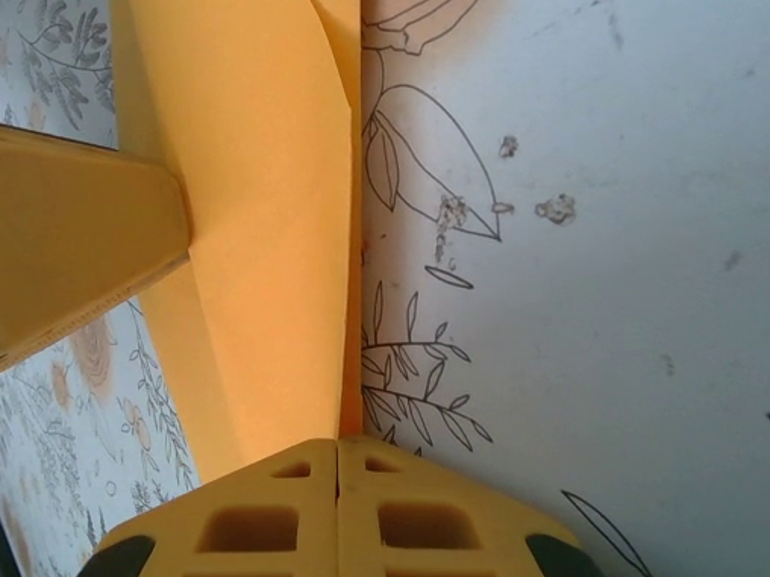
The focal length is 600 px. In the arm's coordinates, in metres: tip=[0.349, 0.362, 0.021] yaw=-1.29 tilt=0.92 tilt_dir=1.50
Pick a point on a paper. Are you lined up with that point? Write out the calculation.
Paper: pixel (237, 76)
Where the gripper would land if lowered vertically: (363, 456)
Offset right in the picture ≈ -0.021 m
Offset up in the picture ≈ 0.060 m
Picture right, in the arm's axes = (cos(yaw), sin(yaw)) = (cos(-1.29), sin(-1.29)) = (0.277, -0.961)
Picture up, in the arm's axes = (-sin(yaw), cos(yaw)) = (0.961, 0.277)
Move = offset right × picture right + offset up × picture up = -0.021 × (0.277, -0.961) + 0.060 × (0.961, 0.277) = (0.052, 0.037) m
Target = tip + move = (0.349, 0.362) + (0.052, 0.037) = (0.401, 0.399) m
Distance to move = √(0.052² + 0.037²) = 0.064 m
Lined up (within 0.02 m)? 0.064 ≥ 0.02, so no
